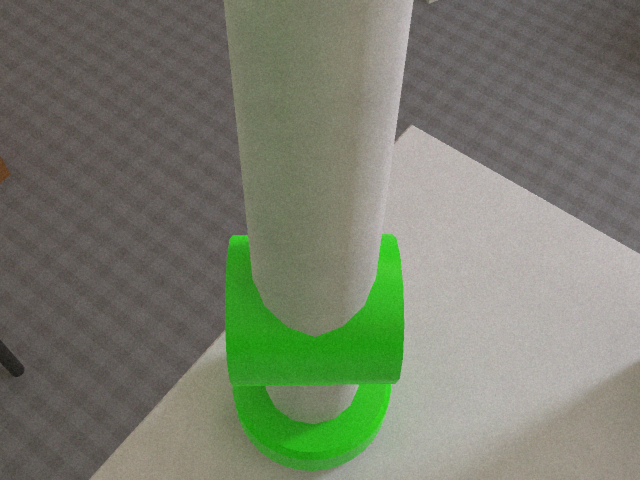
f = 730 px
[request] What depth does the camera see point [158, 368] at?
[reply] 1.52 m
[request] Give an estimate of the distance between point [66, 243] and point [101, 304].
[reply] 0.19 m
[request] distance point [404, 381] and point [382, 418]
[reply] 0.05 m
[request] Depth reading at point [199, 59]?
[reply] 1.98 m
[request] How far apart are point [158, 368] and point [287, 78] in real space, point to point?
[reply] 1.36 m
[request] Depth estimate for point [101, 304], please.
[reply] 1.59 m
